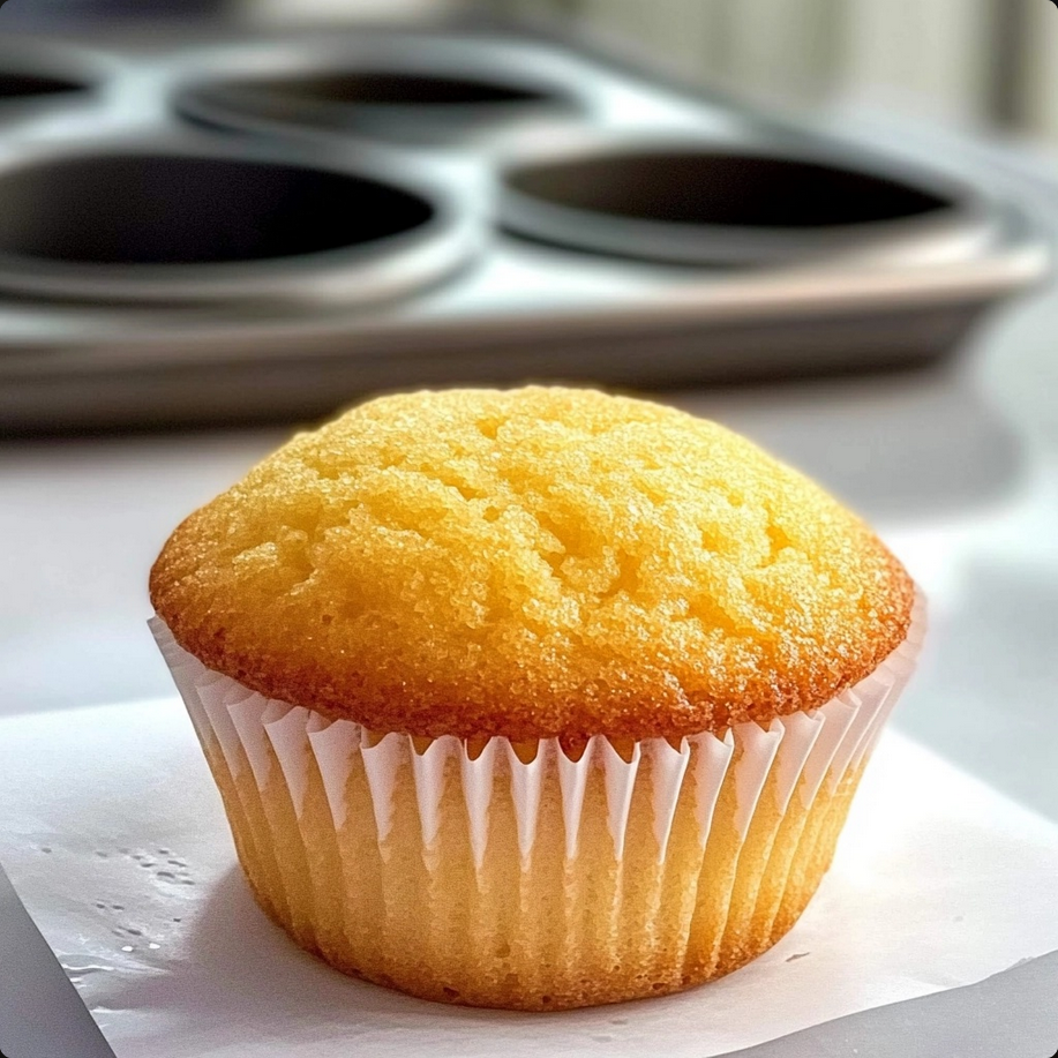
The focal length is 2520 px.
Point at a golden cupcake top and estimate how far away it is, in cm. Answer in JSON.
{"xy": [531, 572], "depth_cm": 21.8}
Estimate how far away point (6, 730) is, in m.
0.255
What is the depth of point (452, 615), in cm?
21.6
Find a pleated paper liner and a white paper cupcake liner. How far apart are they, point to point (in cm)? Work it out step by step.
Pleated paper liner: at (532, 840), depth ≈ 22.0 cm
White paper cupcake liner: at (479, 775), depth ≈ 21.6 cm
Gap in the image plane ≈ 0.8 cm
Depth gap = 22.0 - 21.6 = 0.4 cm
Distance = √(gap in the image plane² + depth gap²) = √(0.8² + 0.4²) = 0.9 cm
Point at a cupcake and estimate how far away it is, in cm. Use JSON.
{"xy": [531, 688], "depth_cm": 21.2}
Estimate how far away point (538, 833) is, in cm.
22.0
